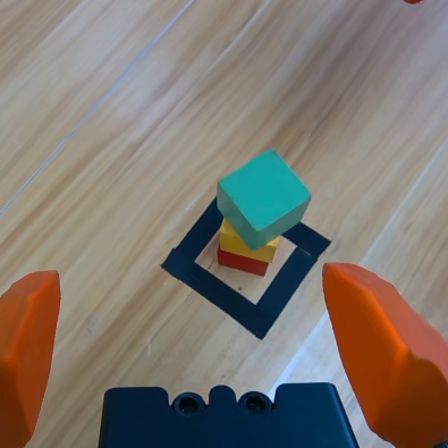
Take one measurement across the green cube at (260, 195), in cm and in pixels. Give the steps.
Actual size ≈ 4.7 cm
Edges: (240, 169), (286, 230)
Size in the image = √((286 - 240)² + (230 - 169)²) = 76 px
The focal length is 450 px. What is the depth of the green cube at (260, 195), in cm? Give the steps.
Depth = focal length · actual size / size in the image = 450 · 4.7 / 76 = 27.8 cm
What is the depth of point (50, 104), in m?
0.446
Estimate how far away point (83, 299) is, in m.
0.382
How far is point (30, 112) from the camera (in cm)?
44.6
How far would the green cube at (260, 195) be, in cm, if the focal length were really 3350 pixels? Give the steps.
Depth = focal length · actual size / size in the image = 3350 · 4.7 / 76 = 207.2 cm
